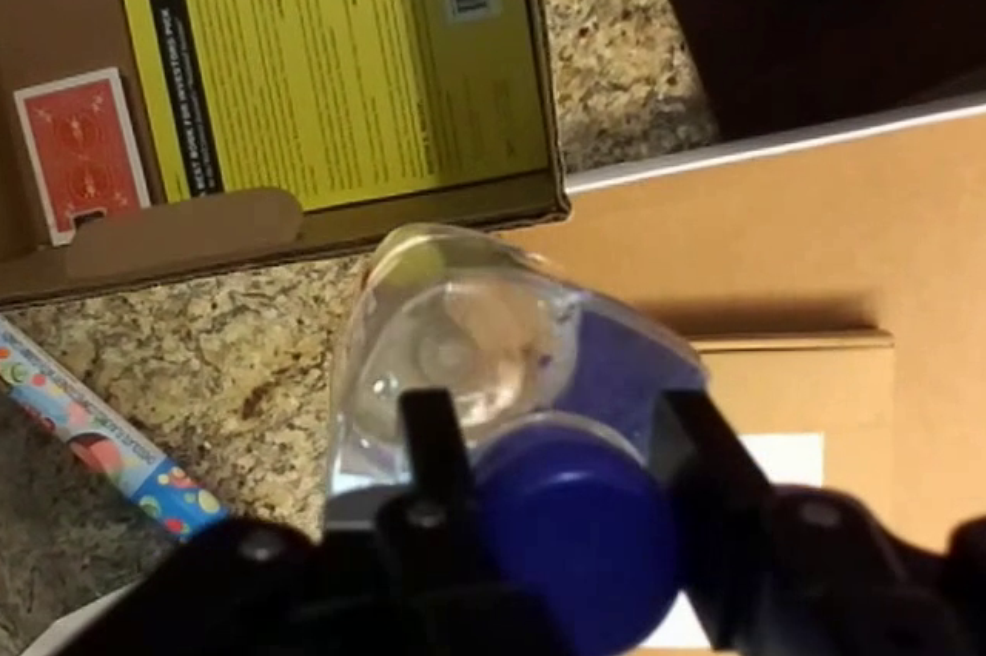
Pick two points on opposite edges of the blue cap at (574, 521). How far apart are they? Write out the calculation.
Actual span ≈ 3.1 cm
Edges: (503, 441), (662, 619)
Span in the image = √((662 - 503)² + (619 - 441)²) = 239 px
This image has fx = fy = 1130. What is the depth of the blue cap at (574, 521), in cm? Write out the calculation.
Depth = focal length × actual span / span in the image = 1130 × 3.1 / 239 = 14.7 cm
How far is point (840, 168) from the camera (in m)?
0.599
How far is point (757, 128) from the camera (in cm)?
60.8
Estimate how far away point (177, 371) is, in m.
0.694
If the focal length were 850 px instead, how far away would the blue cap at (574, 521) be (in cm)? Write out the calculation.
Depth = focal length × actual span / span in the image = 850 × 3.1 / 239 = 11.0 cm
